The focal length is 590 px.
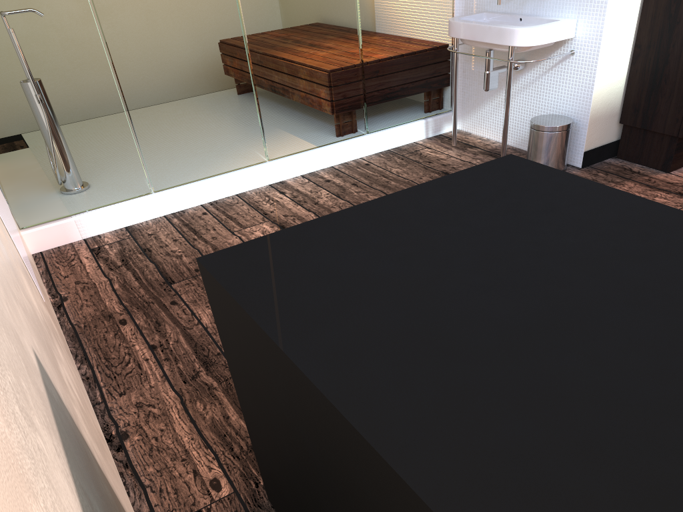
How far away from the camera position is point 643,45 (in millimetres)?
2993

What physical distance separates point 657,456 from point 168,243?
2.60 metres

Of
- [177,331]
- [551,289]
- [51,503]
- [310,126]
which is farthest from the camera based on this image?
[310,126]

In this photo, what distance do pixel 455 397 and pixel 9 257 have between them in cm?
120

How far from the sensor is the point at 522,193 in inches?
48.1

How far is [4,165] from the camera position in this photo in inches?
107

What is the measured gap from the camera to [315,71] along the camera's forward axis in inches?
131

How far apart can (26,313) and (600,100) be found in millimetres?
2948

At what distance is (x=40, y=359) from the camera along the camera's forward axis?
3.46 ft

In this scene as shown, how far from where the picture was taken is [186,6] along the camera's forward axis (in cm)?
283

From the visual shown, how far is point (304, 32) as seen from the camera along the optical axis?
10.5 ft

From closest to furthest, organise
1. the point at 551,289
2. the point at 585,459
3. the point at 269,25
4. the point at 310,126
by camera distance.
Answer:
1. the point at 585,459
2. the point at 551,289
3. the point at 269,25
4. the point at 310,126

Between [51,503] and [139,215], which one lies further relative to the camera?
[139,215]

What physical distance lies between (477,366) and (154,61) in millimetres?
2616

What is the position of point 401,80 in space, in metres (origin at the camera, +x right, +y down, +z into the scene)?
(0.37, -1.23, 3.65)

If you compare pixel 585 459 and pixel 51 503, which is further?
pixel 585 459

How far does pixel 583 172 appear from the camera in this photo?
3.24 m

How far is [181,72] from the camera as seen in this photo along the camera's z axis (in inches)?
116

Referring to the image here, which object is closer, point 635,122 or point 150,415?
point 150,415

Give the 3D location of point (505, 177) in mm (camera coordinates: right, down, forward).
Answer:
(360, -224, 1299)

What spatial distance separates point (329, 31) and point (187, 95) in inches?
34.6

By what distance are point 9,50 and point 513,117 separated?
2.68 metres

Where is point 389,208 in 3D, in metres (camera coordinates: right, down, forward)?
(0.10, -0.15, 1.21)
